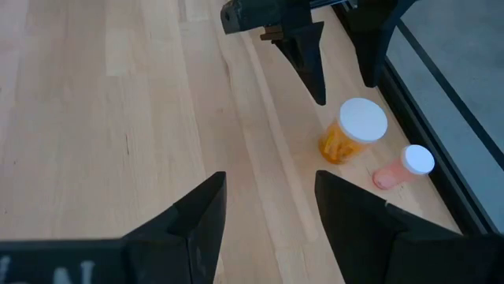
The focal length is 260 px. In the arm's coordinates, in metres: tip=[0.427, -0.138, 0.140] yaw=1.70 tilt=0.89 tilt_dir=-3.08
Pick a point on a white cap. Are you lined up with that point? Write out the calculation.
White cap: pixel (363, 117)
Going straight down, the gripper lands at: (250, 241)
Error right in the image ≈ 0.095 m
Error up in the image ≈ 0.097 m
Image right, in the arm's axes = (cos(yaw), sin(yaw)) = (cos(1.70), sin(1.70)) = (-0.129, 0.992)
Image up, in the arm's axes = (-sin(yaw), cos(yaw)) = (-0.992, -0.129)
Move = error right * image right + error up * image up = 0.095 * (-0.129, 0.992) + 0.097 * (-0.992, -0.129) = (-0.108, 0.082) m
Target = tip + move = (0.427, -0.138) + (-0.108, 0.082) = (0.319, -0.056) m
Length of the move = sqrt((-0.108)^2 + 0.082^2) = 0.136 m
Lined up (within 0.02 m)? 0.136 >= 0.02, so no
